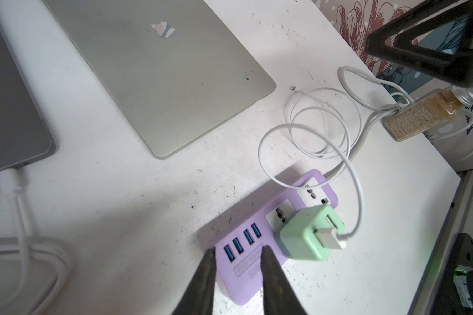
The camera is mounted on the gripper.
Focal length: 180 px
Question: Tool tip moves 70 millimetres along its heading. Still short of the green charger cube seen at (302, 240) afterwards?
Answer: no

Question: Tool tip moves 10 millimetres along its heading. Still short of the purple power strip seen at (239, 286) afterwards?
Answer: yes

Question: On which side, left or right, of the fingers is the green charger cube seen at (302, 240)?
Answer: right

Question: Lining up with the purple power strip seen at (239, 286) — what's the left/right and up/down move for the gripper? Give it in mm.
Answer: 2 to the right; 66 down

